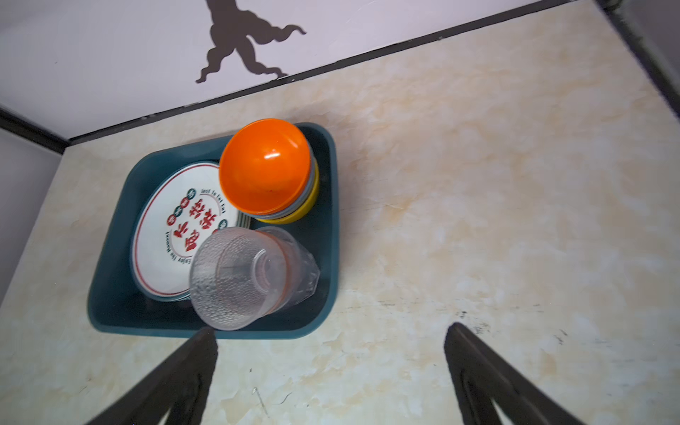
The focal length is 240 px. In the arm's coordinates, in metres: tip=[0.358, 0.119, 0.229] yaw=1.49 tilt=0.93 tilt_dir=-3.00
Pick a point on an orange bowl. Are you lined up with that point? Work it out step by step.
Orange bowl: at (265, 161)
Where the gripper would land, going straight down: (380, 323)
Gap right in the image: about -0.119 m
Gap up in the image: about 0.177 m
Image right, in the arm's axes = (cos(yaw), sin(yaw)) = (cos(1.49), sin(1.49)) = (0.081, 0.997)
Image up, in the arm's axes = (-sin(yaw), cos(yaw)) = (-0.997, 0.081)
Move = gap right * image right + gap up * image up = -0.119 * (0.081, 0.997) + 0.177 * (-0.997, 0.081) = (-0.186, -0.104) m
New position = tip + move = (0.358, 0.119) + (-0.186, -0.104) = (0.172, 0.015) m
Distance to move = sqrt((-0.186)^2 + (-0.104)^2) = 0.213 m
Lined up (within 0.02 m)? 0.213 >= 0.02, so no
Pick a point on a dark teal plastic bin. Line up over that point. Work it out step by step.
Dark teal plastic bin: at (121, 312)
Where the gripper would land, going straight down: (380, 323)
Gap right in the image: about -0.356 m
Gap up in the image: about 0.015 m
Image right, in the arm's axes = (cos(yaw), sin(yaw)) = (cos(1.49), sin(1.49)) = (0.081, 0.997)
Image up, in the arm's axes = (-sin(yaw), cos(yaw)) = (-0.997, 0.081)
Move = gap right * image right + gap up * image up = -0.356 * (0.081, 0.997) + 0.015 * (-0.997, 0.081) = (-0.044, -0.354) m
New position = tip + move = (0.358, 0.119) + (-0.044, -0.354) = (0.314, -0.235) m
Distance to move = sqrt((-0.044)^2 + (-0.354)^2) = 0.357 m
Lined up to begin with (within 0.02 m)? 0.357 >= 0.02, so no
